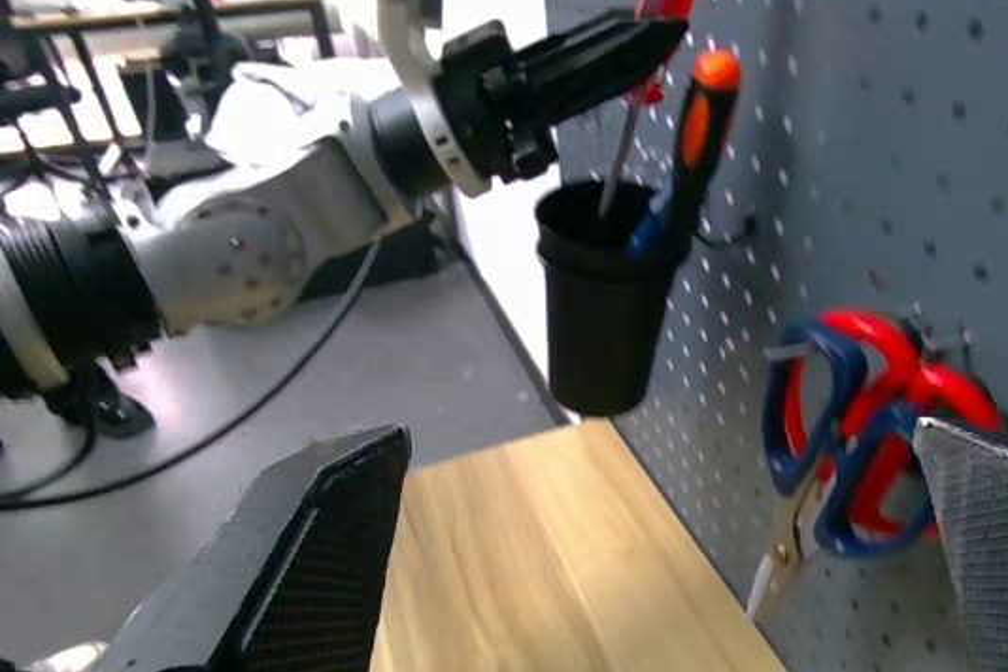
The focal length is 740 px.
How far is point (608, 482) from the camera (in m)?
0.615
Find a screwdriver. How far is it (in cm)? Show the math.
Position in the image: (710, 99)
Edges: (674, 153), (716, 169)
Apparent span = √((716 - 674)² + (169 - 153)²) = 45 px
True span ≈ 2.0 cm
Depth = focal length · true span / apparent span = 740 · 2.0 / 45 = 32.9 cm
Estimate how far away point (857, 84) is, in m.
0.286
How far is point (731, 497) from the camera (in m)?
0.513
